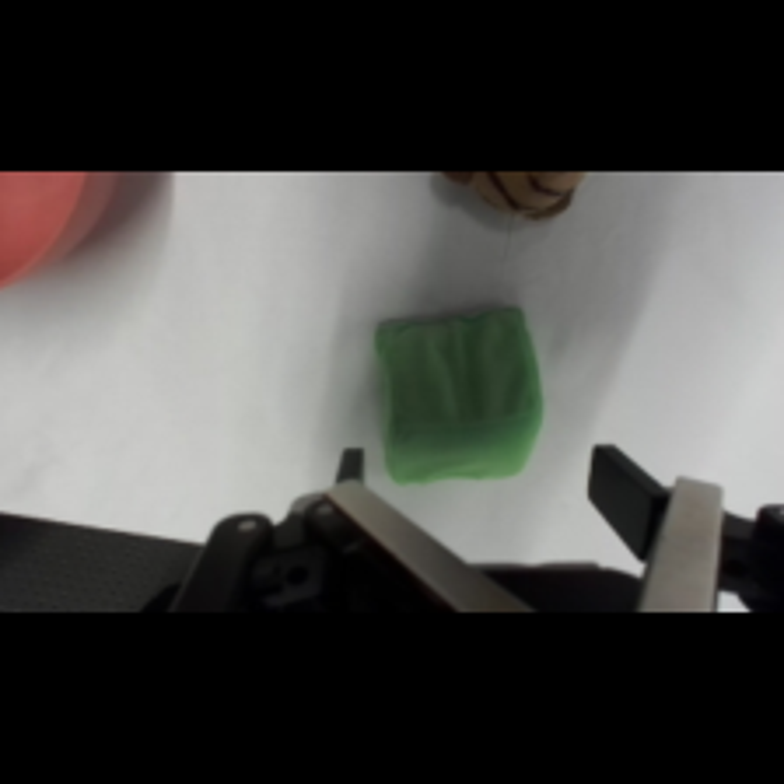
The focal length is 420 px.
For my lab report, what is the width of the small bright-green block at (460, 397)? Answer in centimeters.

8.0

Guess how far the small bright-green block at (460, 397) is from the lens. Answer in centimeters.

21.6

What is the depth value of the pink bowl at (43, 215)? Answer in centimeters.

20.2

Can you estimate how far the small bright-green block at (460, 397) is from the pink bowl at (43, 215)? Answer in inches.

8.6

